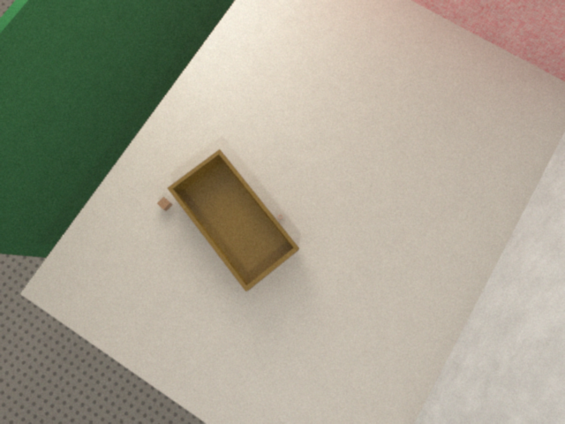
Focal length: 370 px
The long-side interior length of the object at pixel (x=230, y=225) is 25.8cm.
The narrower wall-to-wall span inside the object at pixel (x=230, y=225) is 12.3cm.
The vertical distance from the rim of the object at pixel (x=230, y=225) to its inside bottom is 5.0cm.
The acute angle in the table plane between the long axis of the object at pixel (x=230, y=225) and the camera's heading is 38 degrees.
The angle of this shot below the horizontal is 80 degrees.
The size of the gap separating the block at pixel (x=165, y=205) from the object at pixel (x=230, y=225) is 1.8cm.
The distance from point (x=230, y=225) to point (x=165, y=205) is 15.0cm.
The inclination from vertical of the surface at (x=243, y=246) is 90 degrees.
